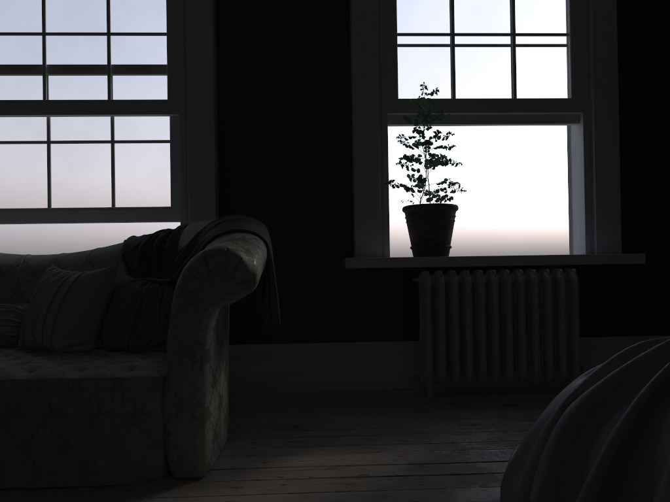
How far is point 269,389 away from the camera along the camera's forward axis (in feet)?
13.1

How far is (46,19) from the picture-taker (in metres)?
3.90

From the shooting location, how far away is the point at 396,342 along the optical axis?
4.06 metres

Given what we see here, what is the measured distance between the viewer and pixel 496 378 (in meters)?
3.71

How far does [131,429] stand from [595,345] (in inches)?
126

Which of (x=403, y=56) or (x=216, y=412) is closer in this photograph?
(x=216, y=412)

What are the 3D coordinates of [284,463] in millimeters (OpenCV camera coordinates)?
(-220, 874, 2518)

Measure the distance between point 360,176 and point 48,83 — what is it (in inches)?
86.2

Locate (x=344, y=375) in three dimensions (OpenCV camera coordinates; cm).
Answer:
(7, 78, 401)

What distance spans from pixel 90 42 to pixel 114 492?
301 centimetres

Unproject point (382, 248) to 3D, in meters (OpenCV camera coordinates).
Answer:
(0.32, -0.10, 3.97)

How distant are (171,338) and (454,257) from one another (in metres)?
2.06

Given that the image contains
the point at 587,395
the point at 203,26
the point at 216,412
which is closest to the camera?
the point at 587,395

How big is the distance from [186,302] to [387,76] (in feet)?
7.78

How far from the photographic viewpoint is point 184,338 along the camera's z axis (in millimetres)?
2342

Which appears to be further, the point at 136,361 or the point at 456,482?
the point at 136,361

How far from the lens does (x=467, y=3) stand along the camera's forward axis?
4.03 m

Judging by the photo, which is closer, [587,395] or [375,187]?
[587,395]

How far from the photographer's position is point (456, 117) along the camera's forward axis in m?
4.04

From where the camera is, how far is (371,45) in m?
3.94

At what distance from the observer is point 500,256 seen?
12.5 ft

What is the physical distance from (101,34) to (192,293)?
2493 millimetres

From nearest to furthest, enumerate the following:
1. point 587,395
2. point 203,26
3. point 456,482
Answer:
point 587,395
point 456,482
point 203,26
